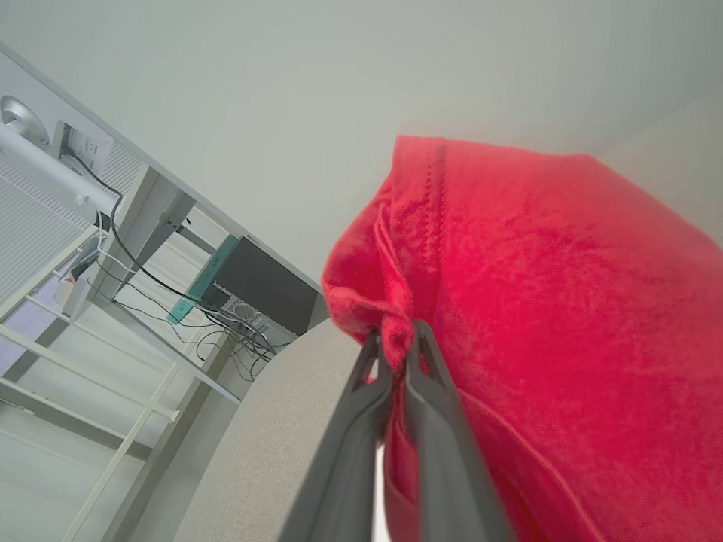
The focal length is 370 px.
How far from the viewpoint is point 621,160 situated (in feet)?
0.962

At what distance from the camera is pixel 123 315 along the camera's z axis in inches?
57.54

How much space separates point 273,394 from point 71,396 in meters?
1.878

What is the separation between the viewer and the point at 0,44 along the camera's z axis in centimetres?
69.9

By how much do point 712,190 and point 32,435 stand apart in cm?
242.7

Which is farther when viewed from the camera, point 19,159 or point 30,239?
point 30,239

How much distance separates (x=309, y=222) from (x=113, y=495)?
1.917m

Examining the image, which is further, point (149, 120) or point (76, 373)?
point (76, 373)

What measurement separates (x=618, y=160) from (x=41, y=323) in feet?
8.038

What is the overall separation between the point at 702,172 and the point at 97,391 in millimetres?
2450

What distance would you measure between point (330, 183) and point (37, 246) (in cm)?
212.2

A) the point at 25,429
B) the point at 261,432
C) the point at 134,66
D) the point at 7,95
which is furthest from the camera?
the point at 25,429

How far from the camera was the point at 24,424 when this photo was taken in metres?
1.714

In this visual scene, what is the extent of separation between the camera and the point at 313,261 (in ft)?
2.965

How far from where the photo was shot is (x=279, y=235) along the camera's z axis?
880 millimetres

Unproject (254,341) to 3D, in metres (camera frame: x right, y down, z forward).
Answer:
(-0.459, 0.305, 1.614)

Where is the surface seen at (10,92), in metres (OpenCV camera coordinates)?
(-0.782, -0.399, 0.886)

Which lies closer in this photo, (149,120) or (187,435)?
(149,120)

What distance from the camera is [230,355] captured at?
2.191 metres

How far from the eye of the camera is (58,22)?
26.05 inches

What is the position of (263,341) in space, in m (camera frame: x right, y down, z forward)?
(-0.430, 0.309, 1.635)

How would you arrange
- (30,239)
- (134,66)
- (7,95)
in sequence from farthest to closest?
(30,239) → (7,95) → (134,66)

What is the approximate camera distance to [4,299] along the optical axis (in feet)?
6.108
